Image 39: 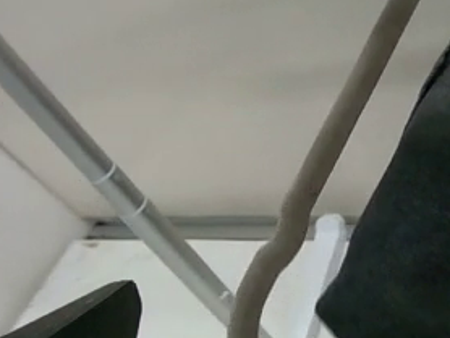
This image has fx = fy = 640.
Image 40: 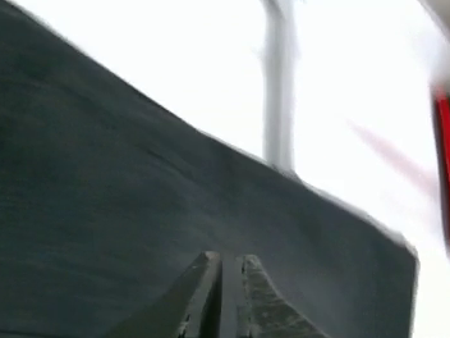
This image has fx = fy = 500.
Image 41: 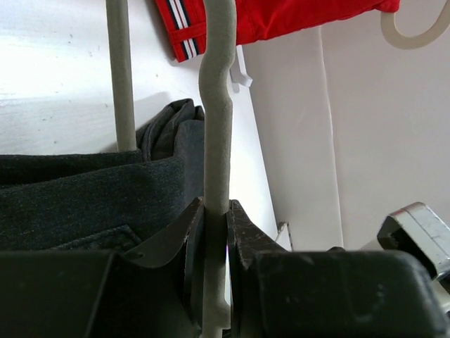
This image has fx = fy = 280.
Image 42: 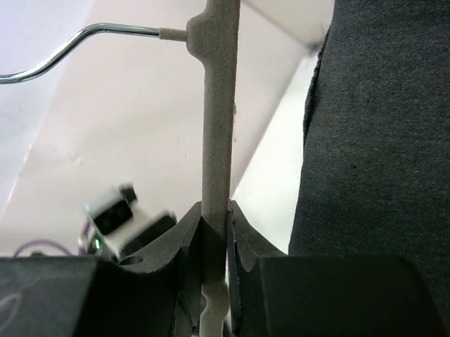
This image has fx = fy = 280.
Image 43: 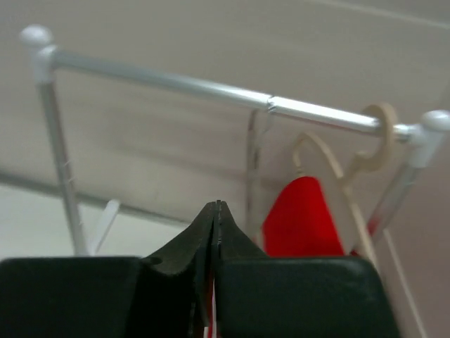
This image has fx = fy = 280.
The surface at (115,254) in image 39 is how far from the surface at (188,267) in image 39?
0.484 m.
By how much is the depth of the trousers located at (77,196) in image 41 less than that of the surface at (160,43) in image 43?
0.368 m.
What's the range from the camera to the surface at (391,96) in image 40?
0.530 m.
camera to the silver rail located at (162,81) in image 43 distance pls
0.336 m.
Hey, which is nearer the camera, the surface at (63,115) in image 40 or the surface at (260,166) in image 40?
The surface at (63,115) in image 40.
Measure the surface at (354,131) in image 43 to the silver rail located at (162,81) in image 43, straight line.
0.235 m.
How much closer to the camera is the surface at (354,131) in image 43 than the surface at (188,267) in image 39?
0.172 m.
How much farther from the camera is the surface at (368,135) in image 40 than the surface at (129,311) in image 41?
0.438 m.
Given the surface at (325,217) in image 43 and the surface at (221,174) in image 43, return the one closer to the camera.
The surface at (325,217) in image 43.
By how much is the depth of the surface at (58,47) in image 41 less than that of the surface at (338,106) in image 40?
0.237 m.
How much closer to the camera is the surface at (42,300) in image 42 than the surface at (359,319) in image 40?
0.335 m.
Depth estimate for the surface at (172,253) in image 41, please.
0.074 m.
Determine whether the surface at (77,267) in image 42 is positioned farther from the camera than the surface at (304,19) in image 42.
No.
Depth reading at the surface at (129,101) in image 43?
0.607 m.
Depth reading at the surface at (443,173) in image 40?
0.596 m.
